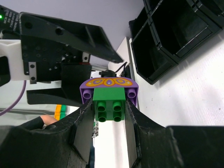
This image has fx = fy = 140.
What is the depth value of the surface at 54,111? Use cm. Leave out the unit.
238.6
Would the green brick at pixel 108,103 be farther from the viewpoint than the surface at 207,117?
no
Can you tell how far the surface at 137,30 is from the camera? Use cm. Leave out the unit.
57.2
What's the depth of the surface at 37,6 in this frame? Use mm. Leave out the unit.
618
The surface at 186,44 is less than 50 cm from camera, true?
yes
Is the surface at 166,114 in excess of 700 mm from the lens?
no
